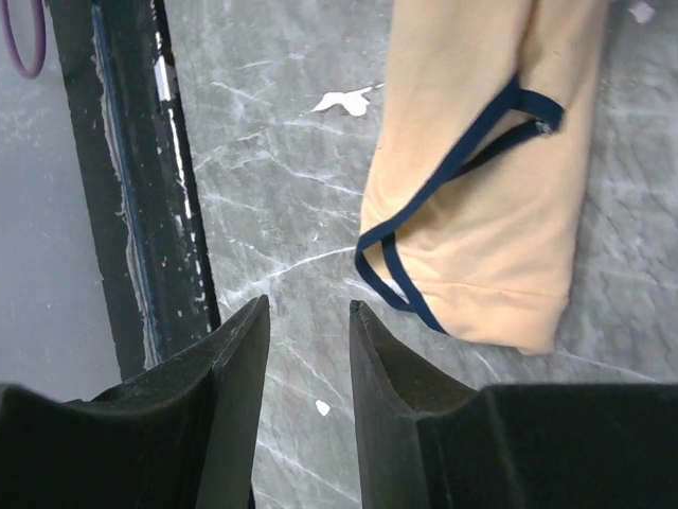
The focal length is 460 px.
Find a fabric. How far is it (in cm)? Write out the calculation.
Location: (473, 196)
Endpoints: (377, 147), (584, 179)
Span in the image = sqrt((584 - 377)^2 + (179 - 147)^2) = 209 px
True span: about 9.0 cm
Depth = focal length * true span / span in the image = 460 * 9.0 / 209 = 19.8 cm
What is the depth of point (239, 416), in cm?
9.8
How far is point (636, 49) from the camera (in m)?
0.175
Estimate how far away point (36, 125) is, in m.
0.407
